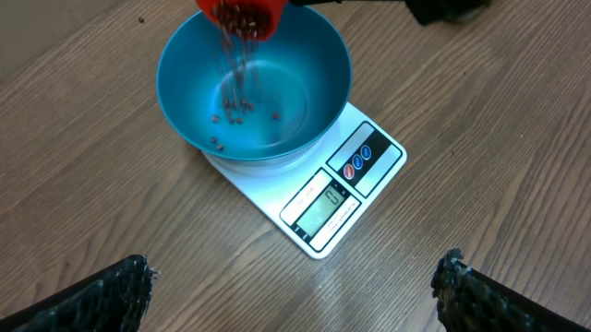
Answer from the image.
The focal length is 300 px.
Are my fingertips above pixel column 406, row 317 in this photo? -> Yes.
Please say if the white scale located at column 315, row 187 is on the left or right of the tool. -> Right.
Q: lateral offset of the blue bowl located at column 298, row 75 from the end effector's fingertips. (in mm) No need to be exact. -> Right 2 mm.
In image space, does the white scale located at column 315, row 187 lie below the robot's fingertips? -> No.
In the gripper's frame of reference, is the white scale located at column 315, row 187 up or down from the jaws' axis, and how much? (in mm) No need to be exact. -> Down 81 mm.
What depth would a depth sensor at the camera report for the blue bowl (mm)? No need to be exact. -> About 323 mm.
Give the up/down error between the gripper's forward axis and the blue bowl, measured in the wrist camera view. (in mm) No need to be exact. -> Up 19 mm.
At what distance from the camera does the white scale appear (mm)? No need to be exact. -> About 305 mm.
